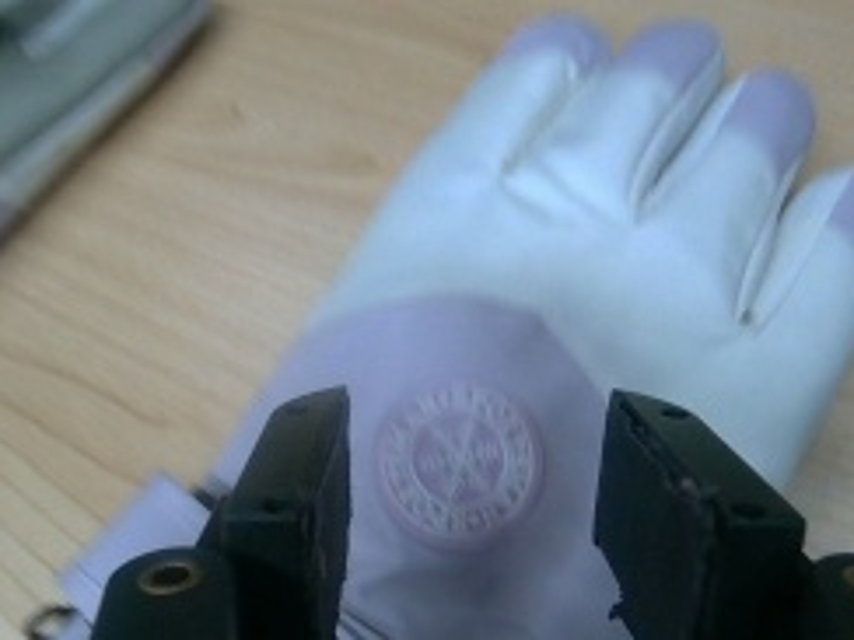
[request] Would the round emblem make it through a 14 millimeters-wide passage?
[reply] No.
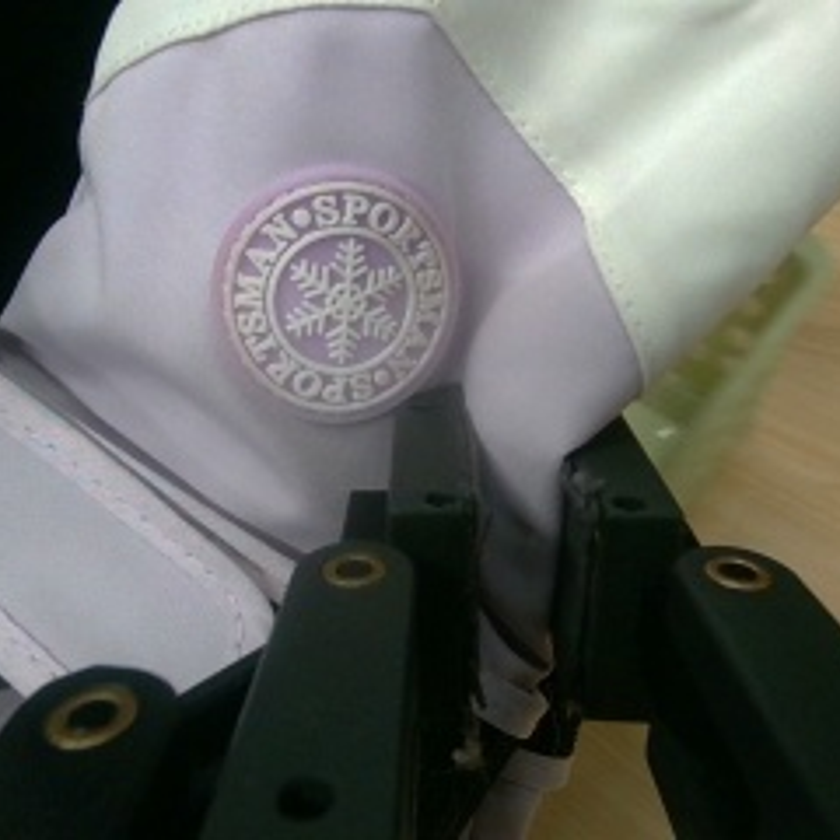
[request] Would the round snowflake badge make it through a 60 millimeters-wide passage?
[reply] Yes.
